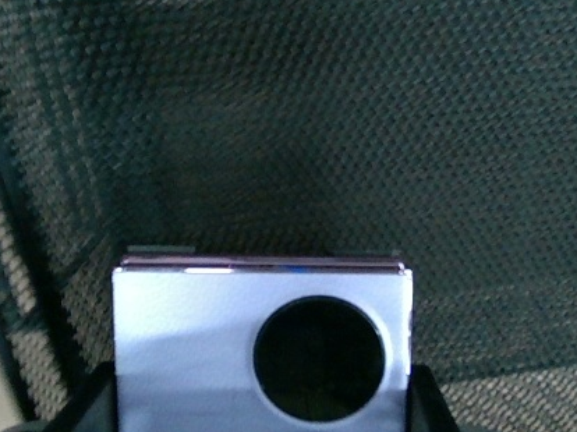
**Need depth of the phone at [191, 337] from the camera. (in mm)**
133 millimeters

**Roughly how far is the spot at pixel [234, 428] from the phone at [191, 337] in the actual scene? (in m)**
0.026 meters

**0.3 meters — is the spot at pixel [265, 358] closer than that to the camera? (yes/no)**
Yes

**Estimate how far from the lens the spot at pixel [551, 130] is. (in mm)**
272 millimeters

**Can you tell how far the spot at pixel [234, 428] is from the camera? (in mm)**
137 millimeters

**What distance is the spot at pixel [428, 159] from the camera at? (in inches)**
10.8 inches

